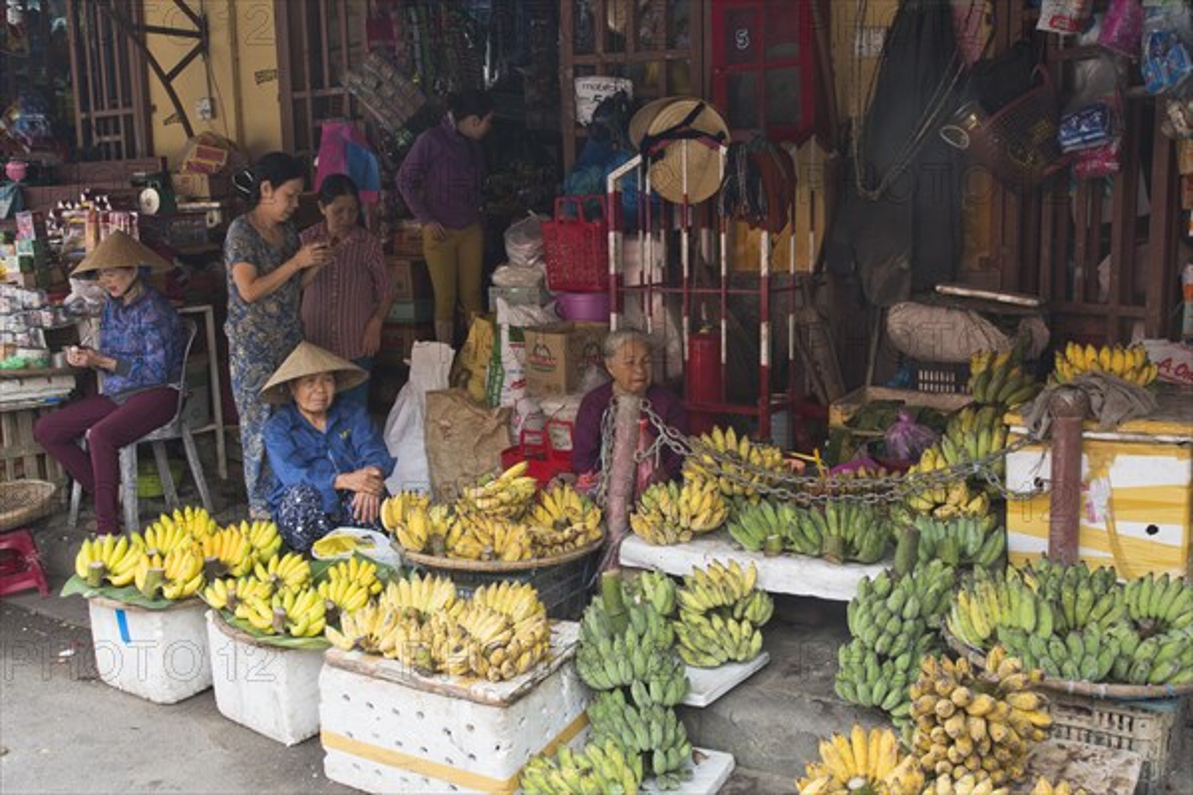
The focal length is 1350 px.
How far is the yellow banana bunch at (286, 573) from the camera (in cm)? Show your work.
Opposite edges: (253, 570), (310, 570)
Actual span ~ 22.3 cm
Apparent span = 310 - 253 = 57 px
Distance = focal length * actual span / apparent span = 1350 * 22.3 / 57 = 528.2 cm
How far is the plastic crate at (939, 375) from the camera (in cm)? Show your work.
Opposite edges: (910, 374), (969, 378)
Actual span ~ 28.7 cm
Apparent span = sqrt((969 - 910)**2 + (378 - 374)**2) = 59 px
Distance = focal length * actual span / apparent span = 1350 * 28.7 / 59 = 656.7 cm
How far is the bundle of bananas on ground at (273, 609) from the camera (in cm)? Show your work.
Opposite edges: (231, 616), (327, 611)
Actual span ~ 34.8 cm
Apparent span = sqrt((327 - 231)**2 + (616 - 611)**2) = 96 px
Distance = focal length * actual span / apparent span = 1350 * 34.8 / 96 = 489.4 cm
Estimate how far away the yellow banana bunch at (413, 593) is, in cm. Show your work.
Opposite edges: (383, 591), (458, 597)
Actual span ~ 27.0 cm
Apparent span = sqrt((458 - 383)**2 + (597 - 591)**2) = 75 px
Distance = focal length * actual span / apparent span = 1350 * 27.0 / 75 = 486.0 cm
